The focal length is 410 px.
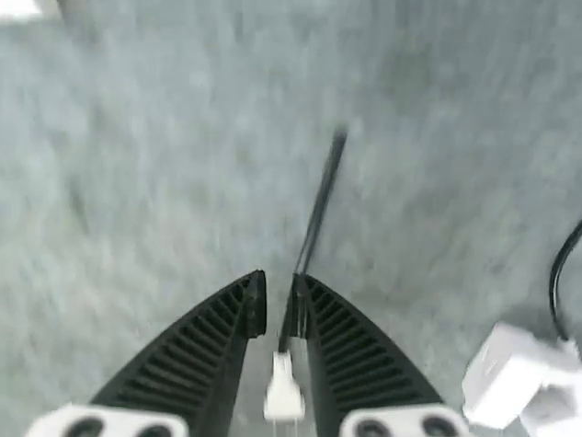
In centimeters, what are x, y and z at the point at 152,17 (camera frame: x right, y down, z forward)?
(-5.7, -8.3, 17.4)

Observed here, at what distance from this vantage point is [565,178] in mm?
193

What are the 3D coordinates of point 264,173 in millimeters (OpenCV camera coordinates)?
(-13, -21, 196)

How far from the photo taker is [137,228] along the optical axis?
0.683ft

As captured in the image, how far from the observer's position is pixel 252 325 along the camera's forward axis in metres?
0.118

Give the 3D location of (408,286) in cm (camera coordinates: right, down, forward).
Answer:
(6.2, 3.6, 21.6)

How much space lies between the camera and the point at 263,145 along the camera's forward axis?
0.191 m

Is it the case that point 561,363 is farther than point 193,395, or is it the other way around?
point 561,363

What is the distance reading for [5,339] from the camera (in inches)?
9.30

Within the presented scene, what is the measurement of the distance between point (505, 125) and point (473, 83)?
2.5cm

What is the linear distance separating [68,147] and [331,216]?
0.414 feet

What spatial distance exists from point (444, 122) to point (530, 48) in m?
0.045

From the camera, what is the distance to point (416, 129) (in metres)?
0.187

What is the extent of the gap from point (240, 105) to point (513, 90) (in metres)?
0.120

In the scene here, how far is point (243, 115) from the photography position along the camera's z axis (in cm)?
18.7

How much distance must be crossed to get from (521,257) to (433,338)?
63mm

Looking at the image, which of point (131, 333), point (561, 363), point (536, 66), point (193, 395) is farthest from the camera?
point (131, 333)

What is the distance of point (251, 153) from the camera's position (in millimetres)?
193

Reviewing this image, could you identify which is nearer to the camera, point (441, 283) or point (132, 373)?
point (132, 373)

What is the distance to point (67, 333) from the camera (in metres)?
0.233

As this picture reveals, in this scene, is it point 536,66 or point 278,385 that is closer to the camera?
point 536,66

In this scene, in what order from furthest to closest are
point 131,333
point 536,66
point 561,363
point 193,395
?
point 131,333 > point 561,363 > point 536,66 > point 193,395

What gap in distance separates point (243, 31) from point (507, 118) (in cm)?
12.2
